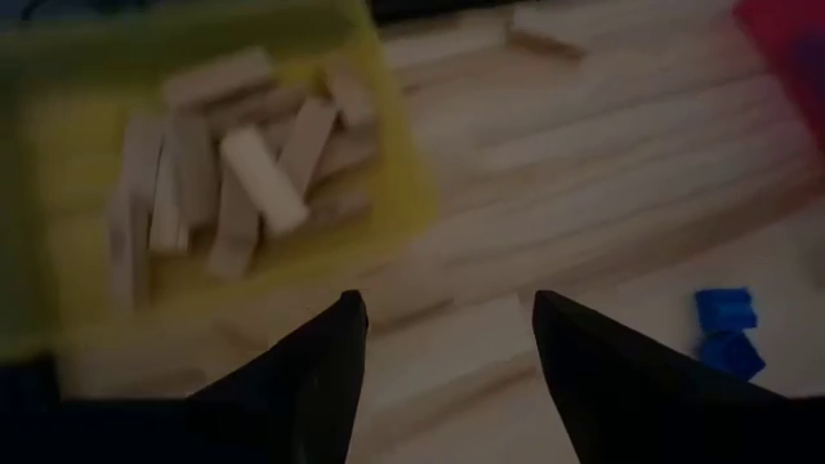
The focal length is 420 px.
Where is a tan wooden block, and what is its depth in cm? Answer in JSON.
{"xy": [311, 133], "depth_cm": 29.2}
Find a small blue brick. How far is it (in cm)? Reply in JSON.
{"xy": [723, 304], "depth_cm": 32.8}
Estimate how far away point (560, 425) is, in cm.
30.2
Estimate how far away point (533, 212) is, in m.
0.342
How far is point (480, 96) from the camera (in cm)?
36.2
